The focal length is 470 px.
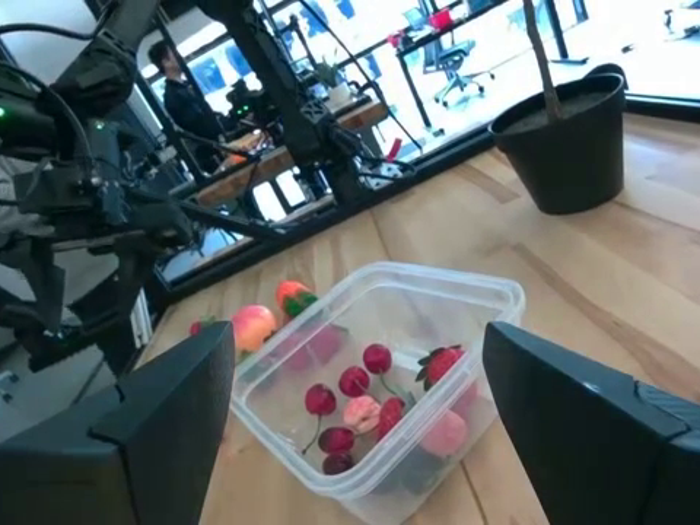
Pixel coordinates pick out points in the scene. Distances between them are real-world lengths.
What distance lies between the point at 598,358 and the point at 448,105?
4553mm

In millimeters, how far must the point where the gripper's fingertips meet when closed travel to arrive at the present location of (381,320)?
300

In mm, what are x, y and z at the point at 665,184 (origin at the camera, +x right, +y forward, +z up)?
(290, 447, 72)

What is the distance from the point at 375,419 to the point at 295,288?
0.798ft

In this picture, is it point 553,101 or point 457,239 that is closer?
point 553,101

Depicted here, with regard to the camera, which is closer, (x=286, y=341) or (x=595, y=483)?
(x=595, y=483)

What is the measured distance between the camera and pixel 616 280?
367 millimetres

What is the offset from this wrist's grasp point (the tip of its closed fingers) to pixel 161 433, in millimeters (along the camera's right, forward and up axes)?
(-32, -45, -5)

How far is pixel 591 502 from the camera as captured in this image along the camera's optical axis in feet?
0.244

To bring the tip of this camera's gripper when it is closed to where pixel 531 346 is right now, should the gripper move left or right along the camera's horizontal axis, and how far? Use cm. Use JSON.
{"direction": "right", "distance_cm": 2.9}

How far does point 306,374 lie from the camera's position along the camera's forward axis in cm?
37.6

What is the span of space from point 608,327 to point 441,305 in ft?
0.371

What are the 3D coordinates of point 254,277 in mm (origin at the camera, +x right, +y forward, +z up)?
(-148, 723, -24)

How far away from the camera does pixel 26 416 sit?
2875mm

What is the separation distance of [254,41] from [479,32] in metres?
4.426

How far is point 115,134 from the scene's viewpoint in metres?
0.454

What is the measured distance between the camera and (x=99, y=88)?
45.3 centimetres

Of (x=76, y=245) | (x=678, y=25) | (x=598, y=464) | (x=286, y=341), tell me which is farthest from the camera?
(x=678, y=25)

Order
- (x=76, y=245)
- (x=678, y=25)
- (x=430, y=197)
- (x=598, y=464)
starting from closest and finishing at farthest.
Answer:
(x=598, y=464), (x=76, y=245), (x=430, y=197), (x=678, y=25)

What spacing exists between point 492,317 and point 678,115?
0.421 metres

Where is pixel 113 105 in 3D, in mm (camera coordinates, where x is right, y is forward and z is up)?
(-240, 466, 158)

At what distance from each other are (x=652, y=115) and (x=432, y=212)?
288mm

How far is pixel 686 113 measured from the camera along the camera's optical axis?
0.534 meters

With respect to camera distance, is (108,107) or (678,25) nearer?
(108,107)

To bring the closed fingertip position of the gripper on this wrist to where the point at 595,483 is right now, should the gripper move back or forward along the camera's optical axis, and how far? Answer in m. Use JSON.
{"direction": "back", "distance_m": 0.036}

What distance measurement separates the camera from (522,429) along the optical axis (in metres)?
0.093

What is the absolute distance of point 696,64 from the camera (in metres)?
3.233
